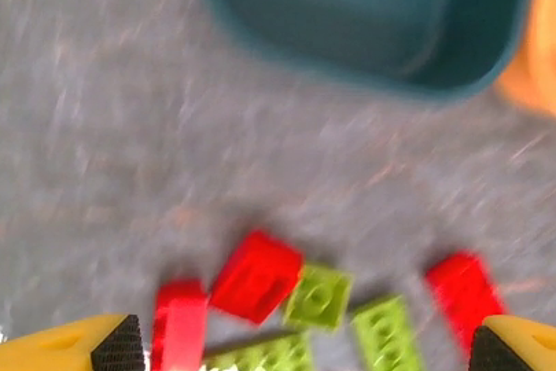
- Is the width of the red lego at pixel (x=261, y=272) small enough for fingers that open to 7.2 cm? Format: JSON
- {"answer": true}
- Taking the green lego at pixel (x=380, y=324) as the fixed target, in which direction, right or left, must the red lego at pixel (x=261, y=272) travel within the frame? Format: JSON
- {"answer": "right"}
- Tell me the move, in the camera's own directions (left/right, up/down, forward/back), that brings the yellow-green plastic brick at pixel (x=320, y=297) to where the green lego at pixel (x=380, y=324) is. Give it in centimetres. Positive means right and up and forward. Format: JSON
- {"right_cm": 3.6, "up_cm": -2.2, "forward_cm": 2.0}
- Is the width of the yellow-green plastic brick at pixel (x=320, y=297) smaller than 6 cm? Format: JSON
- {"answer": true}
